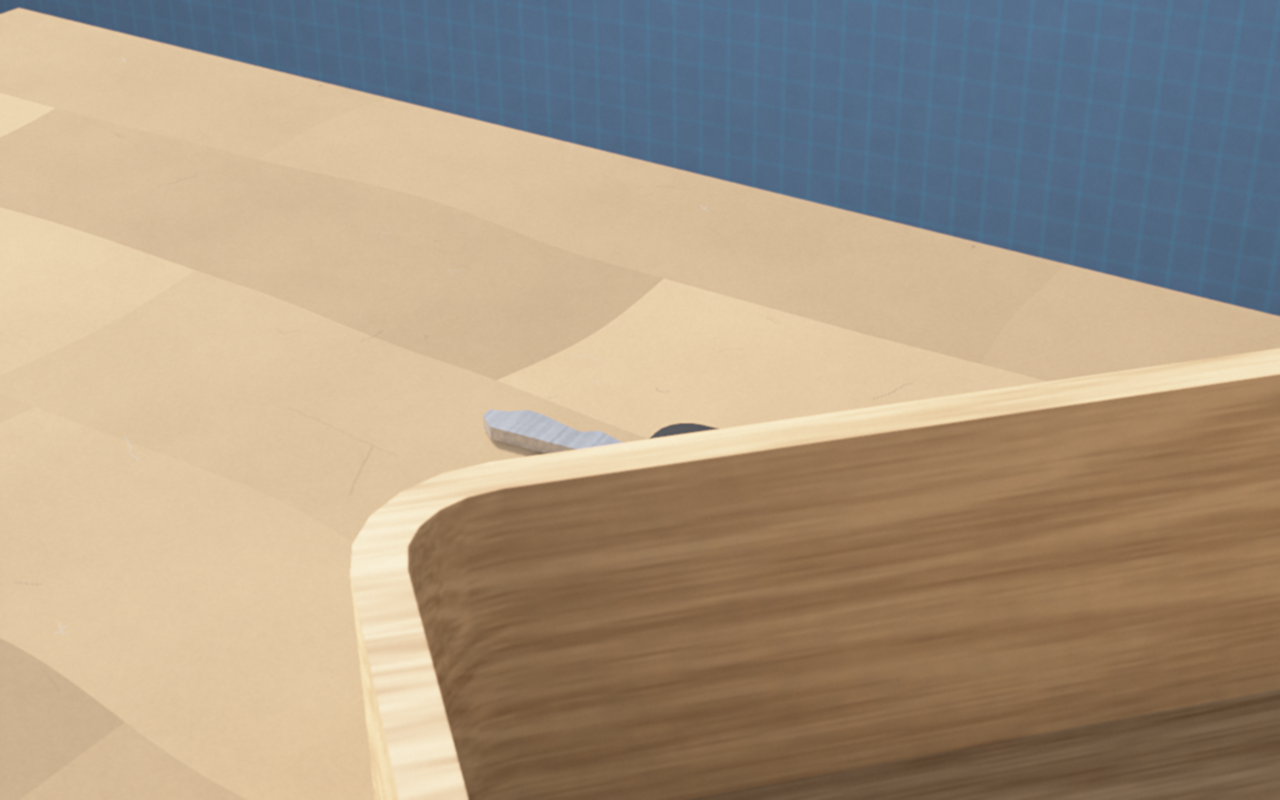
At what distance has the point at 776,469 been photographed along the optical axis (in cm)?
21.1

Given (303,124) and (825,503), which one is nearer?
(825,503)

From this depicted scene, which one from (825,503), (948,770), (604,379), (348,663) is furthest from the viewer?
(604,379)

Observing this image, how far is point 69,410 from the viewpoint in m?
0.32

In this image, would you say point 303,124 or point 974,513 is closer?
point 974,513

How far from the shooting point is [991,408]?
0.712 feet

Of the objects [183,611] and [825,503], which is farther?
[183,611]

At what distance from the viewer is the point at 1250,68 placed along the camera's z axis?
2263 millimetres

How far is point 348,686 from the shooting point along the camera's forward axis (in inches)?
10.12

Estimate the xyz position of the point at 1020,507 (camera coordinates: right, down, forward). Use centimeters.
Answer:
(4.5, 1.3, 22.3)

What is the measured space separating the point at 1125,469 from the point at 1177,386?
1.2 centimetres

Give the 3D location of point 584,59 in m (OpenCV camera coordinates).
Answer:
(-0.080, -0.492, 2.728)

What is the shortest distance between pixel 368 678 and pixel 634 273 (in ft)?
0.63

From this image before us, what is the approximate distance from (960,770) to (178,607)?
0.375 ft

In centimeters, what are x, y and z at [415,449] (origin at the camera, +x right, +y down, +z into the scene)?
(-3.7, 0.8, 31.1)

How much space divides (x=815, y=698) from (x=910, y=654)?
13mm

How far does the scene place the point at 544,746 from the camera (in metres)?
0.22

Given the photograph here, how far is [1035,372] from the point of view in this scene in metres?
0.33

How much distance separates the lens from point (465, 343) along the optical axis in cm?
34.3

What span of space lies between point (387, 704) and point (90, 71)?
1.110ft

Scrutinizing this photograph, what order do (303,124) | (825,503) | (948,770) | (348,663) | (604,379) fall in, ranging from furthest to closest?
(303,124) → (604,379) → (348,663) → (948,770) → (825,503)

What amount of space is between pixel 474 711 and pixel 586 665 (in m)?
0.01

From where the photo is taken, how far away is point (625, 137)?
275.4cm
